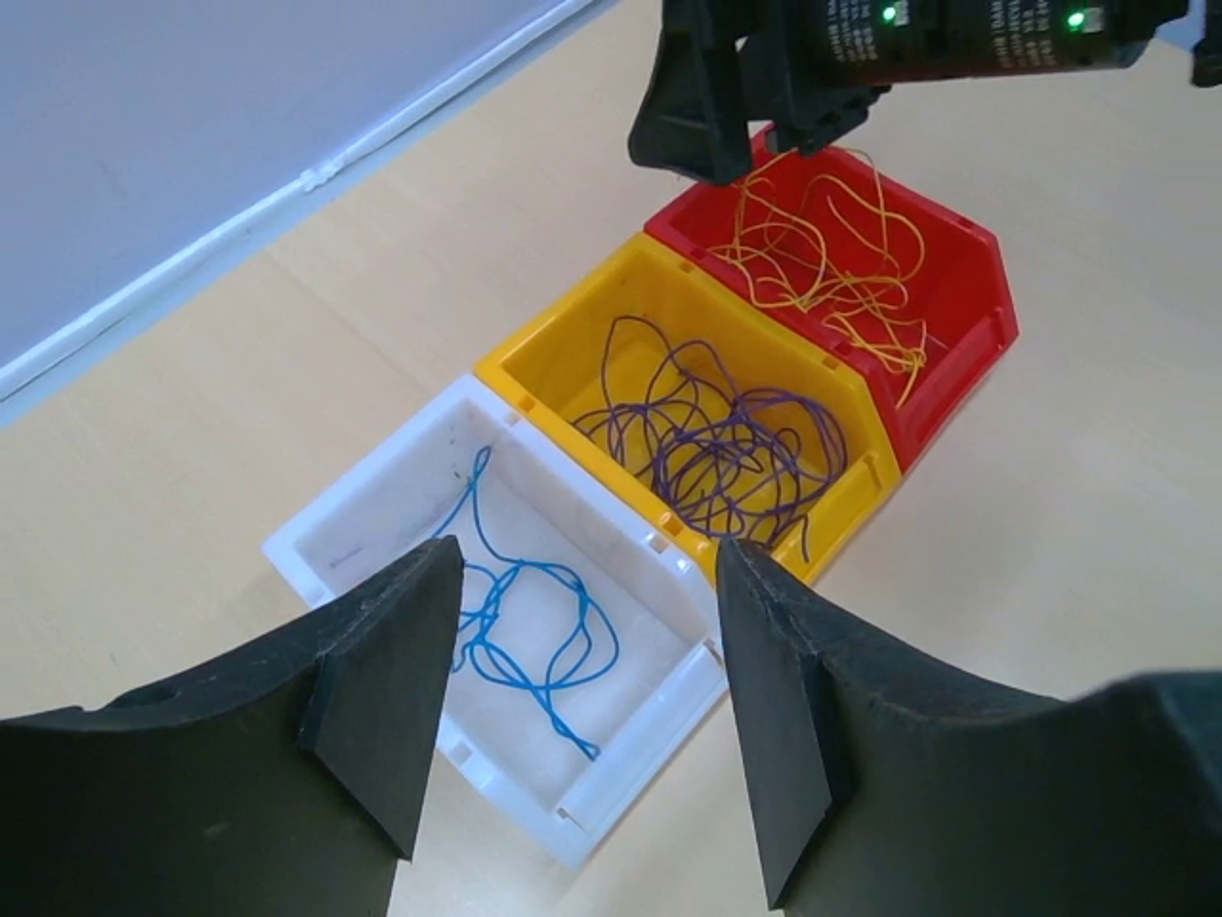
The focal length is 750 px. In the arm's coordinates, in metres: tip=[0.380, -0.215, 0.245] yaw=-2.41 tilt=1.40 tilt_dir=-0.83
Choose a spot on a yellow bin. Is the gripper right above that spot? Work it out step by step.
Yellow bin: at (545, 371)
Going straight down, the gripper lands at: (616, 723)
Gap right in the picture ≈ -0.035 m
Gap up in the picture ≈ 0.169 m
Picture right, in the arm's axes = (cos(yaw), sin(yaw)) = (cos(-2.41), sin(-2.41)) = (-0.744, -0.668)
Picture up, in the arm's axes = (-sin(yaw), cos(yaw)) = (0.668, -0.744)
Move = gap right × picture right + gap up × picture up = -0.035 × (-0.744, -0.668) + 0.169 × (0.668, -0.744) = (0.139, -0.102) m
Goal = tip + move = (0.380, -0.215) + (0.139, -0.102) = (0.519, -0.317) m
Length of the move = √(0.139² + (-0.102)²) = 0.172 m
Lined up (within 0.02 m)? 0.172 ≥ 0.02, so no
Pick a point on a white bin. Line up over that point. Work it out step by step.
White bin: at (545, 511)
Going straight down, the gripper lands at: (616, 723)
Gap right in the picture ≈ -0.036 m
Gap up in the picture ≈ 0.106 m
Picture right, in the arm's axes = (cos(yaw), sin(yaw)) = (cos(-2.41), sin(-2.41)) = (-0.744, -0.668)
Picture up, in the arm's axes = (-sin(yaw), cos(yaw)) = (0.668, -0.744)
Move = gap right × picture right + gap up × picture up = -0.036 × (-0.744, -0.668) + 0.106 × (0.668, -0.744) = (0.098, -0.055) m
Goal = tip + move = (0.380, -0.215) + (0.098, -0.055) = (0.478, -0.270) m
Length of the move = √(0.098² + (-0.055)²) = 0.112 m
Lined up already (within 0.02 m)? 0.112 ≥ 0.02, so no
